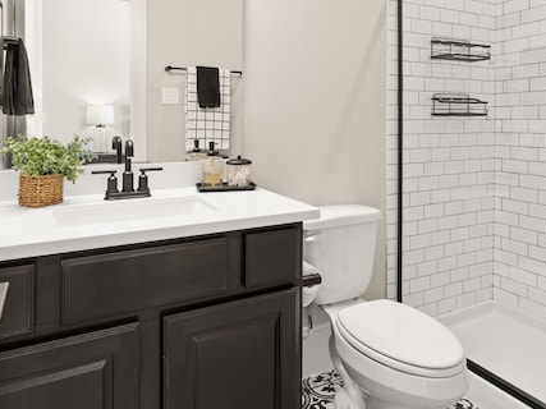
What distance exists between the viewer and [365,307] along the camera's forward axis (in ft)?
5.99

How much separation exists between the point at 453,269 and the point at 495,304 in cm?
35

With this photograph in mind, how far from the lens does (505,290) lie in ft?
8.91

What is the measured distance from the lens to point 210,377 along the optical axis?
1.38 metres

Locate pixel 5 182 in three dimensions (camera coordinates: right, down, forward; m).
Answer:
(-0.92, -0.08, 1.63)

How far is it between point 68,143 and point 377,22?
5.24 ft

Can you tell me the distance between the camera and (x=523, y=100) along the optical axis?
8.13 feet

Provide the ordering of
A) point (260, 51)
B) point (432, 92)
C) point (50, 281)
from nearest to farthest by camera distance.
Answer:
point (50, 281) < point (260, 51) < point (432, 92)

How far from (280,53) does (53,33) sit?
37.0 inches

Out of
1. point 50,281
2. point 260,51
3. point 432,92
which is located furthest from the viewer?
point 432,92

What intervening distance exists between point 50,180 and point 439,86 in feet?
6.54

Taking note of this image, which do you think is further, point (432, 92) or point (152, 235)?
point (432, 92)

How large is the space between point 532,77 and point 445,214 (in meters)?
0.85

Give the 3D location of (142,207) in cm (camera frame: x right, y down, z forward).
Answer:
(-45, 1, 164)

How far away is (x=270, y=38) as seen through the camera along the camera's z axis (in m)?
2.08

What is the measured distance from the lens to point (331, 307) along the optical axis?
2.13 m

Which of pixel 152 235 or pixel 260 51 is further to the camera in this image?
pixel 260 51

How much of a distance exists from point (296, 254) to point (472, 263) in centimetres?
165

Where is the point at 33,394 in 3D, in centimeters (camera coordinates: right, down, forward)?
(-56, 45, 114)

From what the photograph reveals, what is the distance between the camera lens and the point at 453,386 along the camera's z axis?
1.47m

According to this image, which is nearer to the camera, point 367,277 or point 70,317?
point 70,317

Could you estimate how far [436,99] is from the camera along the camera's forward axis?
253 centimetres

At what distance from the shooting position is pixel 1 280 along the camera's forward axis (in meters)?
1.06
